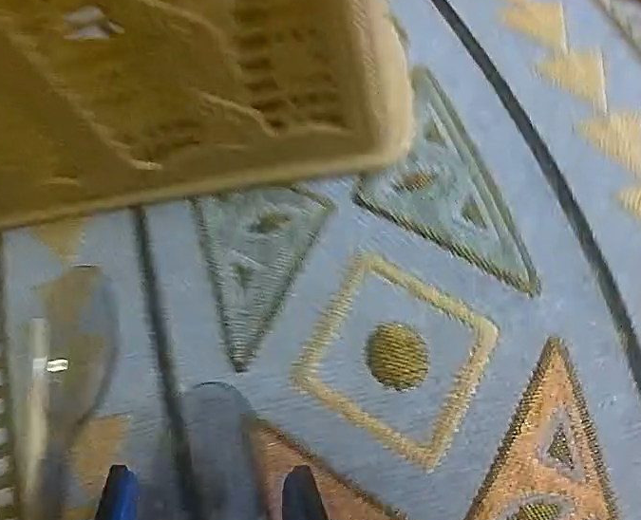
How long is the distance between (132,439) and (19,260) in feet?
0.339

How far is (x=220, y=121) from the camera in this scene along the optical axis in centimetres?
19.3

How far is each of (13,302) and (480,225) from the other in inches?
7.49

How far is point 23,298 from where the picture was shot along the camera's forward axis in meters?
0.225

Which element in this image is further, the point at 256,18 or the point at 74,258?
the point at 74,258

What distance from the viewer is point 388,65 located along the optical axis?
0.624 ft

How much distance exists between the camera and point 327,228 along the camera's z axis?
210 millimetres

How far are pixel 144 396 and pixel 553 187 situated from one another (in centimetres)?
16.5

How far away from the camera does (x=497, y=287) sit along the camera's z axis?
0.621 ft

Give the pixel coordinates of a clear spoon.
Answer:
[216, 470]

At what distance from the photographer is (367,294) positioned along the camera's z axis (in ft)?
0.646

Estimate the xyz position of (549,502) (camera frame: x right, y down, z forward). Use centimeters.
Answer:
(7.2, 6.9, 15.8)

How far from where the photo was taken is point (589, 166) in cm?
20.1

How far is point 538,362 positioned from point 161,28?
0.150 metres

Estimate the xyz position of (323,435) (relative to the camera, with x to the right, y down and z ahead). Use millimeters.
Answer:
(2, 55, 179)

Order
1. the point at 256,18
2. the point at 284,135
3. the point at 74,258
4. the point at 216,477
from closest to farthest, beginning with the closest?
the point at 256,18, the point at 216,477, the point at 284,135, the point at 74,258

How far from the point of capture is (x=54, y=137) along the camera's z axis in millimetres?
189

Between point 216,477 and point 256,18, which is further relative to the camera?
point 216,477
